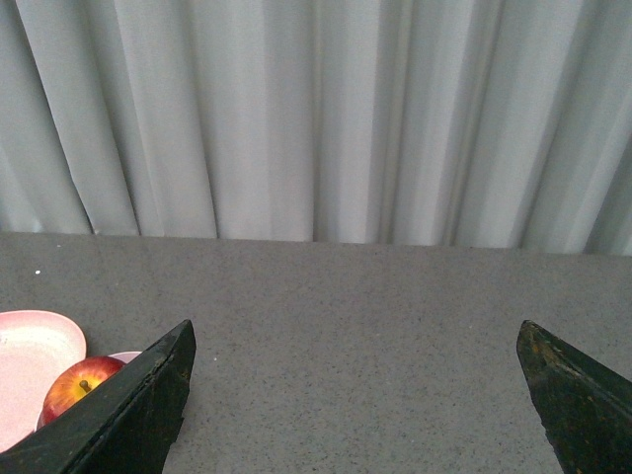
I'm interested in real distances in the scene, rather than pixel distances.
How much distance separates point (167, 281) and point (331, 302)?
24.9 cm

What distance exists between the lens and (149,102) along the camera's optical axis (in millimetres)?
566

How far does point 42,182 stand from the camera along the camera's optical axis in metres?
0.647

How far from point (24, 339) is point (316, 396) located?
36.6 cm

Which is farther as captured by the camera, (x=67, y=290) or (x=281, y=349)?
(x=67, y=290)

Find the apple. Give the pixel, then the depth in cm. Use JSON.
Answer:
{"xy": [73, 387], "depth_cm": 32.2}

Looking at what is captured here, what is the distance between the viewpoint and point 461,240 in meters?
0.749

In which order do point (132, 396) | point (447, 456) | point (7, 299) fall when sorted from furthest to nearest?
point (7, 299)
point (447, 456)
point (132, 396)

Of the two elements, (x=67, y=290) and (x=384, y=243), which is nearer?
(x=67, y=290)

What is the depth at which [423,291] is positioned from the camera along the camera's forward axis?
0.580 metres

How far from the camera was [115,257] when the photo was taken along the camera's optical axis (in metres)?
0.647

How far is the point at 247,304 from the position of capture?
0.547 metres

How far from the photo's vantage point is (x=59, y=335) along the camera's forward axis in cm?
47.6

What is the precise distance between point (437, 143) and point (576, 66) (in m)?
0.220

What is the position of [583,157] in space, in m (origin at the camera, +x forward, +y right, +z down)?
(0.623, 0.426, -0.135)

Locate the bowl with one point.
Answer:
(127, 356)

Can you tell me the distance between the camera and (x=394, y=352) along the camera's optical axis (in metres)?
0.475

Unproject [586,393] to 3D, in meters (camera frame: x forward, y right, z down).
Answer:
(0.076, 0.053, 0.030)

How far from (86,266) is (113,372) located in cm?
35.2
